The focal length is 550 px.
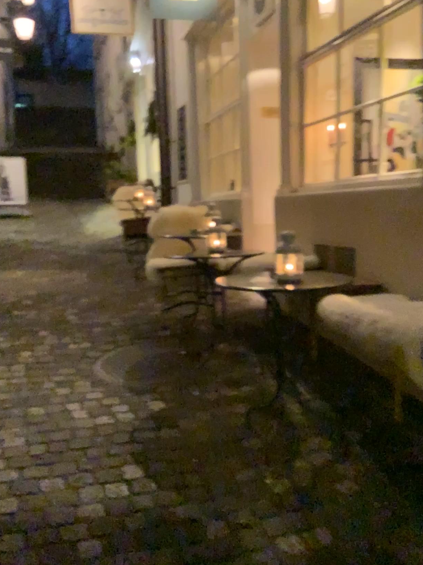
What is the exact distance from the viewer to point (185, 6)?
4.49 meters

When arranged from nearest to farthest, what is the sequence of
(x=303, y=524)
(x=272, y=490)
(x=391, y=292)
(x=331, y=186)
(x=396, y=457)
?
(x=303, y=524)
(x=272, y=490)
(x=396, y=457)
(x=391, y=292)
(x=331, y=186)

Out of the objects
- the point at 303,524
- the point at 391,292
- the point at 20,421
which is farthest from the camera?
the point at 391,292

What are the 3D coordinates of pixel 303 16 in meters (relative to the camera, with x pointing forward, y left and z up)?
(4.11, -0.69, 2.00)

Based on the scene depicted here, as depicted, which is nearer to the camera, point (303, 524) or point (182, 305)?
point (303, 524)

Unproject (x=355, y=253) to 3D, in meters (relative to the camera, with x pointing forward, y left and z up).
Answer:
(3.27, -0.85, 0.17)

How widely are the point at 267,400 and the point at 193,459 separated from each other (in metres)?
0.64

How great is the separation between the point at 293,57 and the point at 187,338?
2.26 metres

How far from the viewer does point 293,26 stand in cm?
413

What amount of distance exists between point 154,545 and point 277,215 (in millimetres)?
2839

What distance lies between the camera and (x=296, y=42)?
4140 millimetres

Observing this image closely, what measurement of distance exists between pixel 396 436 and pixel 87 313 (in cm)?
278

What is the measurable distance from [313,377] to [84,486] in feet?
4.80

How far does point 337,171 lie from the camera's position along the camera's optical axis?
387 centimetres

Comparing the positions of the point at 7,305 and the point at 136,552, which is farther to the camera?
the point at 7,305

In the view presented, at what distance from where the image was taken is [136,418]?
2.76 m

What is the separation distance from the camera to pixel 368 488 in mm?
2133

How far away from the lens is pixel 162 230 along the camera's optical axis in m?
4.49

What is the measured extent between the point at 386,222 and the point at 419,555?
1666 mm

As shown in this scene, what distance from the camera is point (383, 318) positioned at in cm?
241

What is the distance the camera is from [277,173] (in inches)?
173

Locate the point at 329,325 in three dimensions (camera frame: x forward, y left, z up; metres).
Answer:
(2.67, -0.57, -0.21)

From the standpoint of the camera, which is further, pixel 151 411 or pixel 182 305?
pixel 182 305
